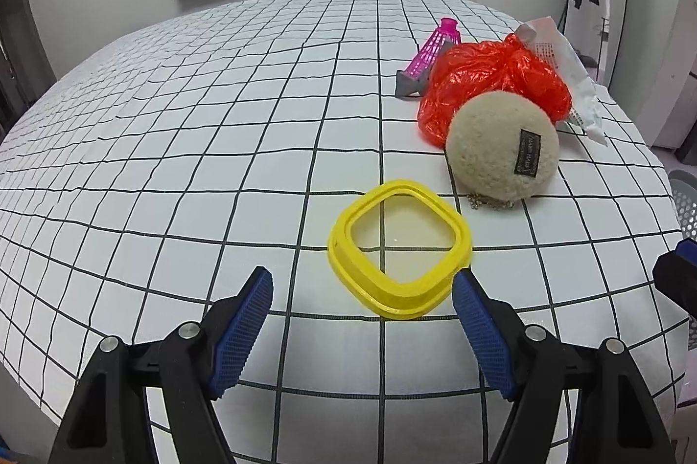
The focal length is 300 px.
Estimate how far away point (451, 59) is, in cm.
18.4
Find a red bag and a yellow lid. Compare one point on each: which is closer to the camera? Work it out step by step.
Red bag: at (470, 70), depth ≈ 17.8 cm
Yellow lid: at (393, 299), depth ≈ 13.0 cm
Compare the depths: 13.0 < 17.8
Closer to the camera: yellow lid
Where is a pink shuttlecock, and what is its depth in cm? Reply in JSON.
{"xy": [412, 79], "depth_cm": 24.2}
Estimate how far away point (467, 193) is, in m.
0.185
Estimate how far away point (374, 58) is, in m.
0.314
